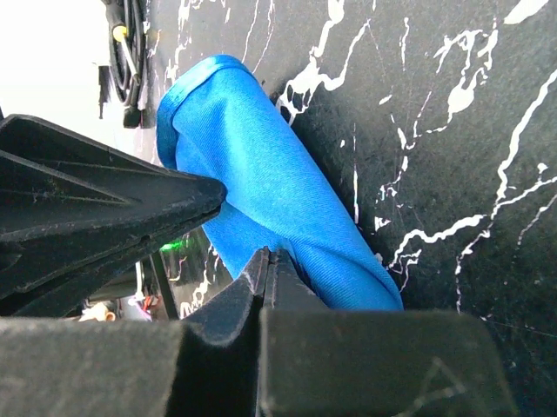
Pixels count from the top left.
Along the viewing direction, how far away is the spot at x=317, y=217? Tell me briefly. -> Roughly 115 millimeters from the viewpoint.
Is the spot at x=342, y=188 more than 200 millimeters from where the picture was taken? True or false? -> false
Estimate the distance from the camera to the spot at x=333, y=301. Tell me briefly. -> Estimated at 110 millimeters.
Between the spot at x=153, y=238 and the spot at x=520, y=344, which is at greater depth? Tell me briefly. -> The spot at x=153, y=238.
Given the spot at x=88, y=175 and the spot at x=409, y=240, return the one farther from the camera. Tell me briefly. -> The spot at x=88, y=175, by depth.
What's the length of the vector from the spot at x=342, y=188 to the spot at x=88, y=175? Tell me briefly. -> My estimate is 94 millimeters.
